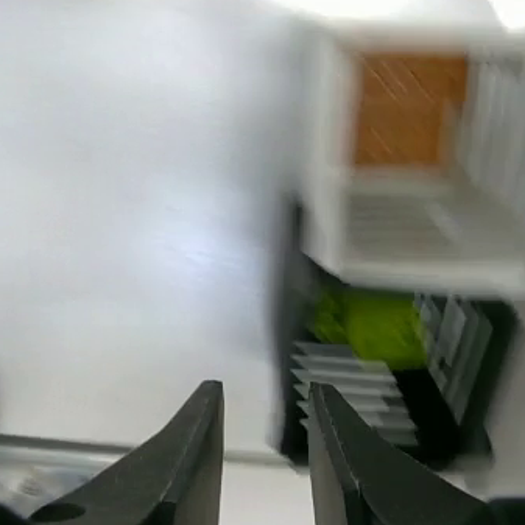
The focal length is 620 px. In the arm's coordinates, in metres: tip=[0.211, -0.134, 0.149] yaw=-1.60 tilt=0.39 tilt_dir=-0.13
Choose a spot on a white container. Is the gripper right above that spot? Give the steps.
White container: pixel (485, 226)
Where the gripper would land: (252, 195)
Gap right in the picture ≈ 0.097 m
Gap up in the picture ≈ 0.003 m
Picture right, in the arm's axes = (cos(yaw), sin(yaw)) = (cos(-1.60), sin(-1.60)) = (-0.029, -1.000)
Picture up, in the arm's axes = (-sin(yaw), cos(yaw)) = (1.000, -0.029)
Move = gap right × picture right + gap up × picture up = 0.097 × (-0.029, -1.000) + 0.003 × (1.000, -0.029) = (0.000, -0.097) m
New position = tip + move = (0.211, -0.134) + (0.000, -0.097) = (0.211, -0.231) m
Length of the move = √(0.000² + (-0.097)²) = 0.097 m
Lined up (within 0.02 m)? 0.097 ≥ 0.02, so no
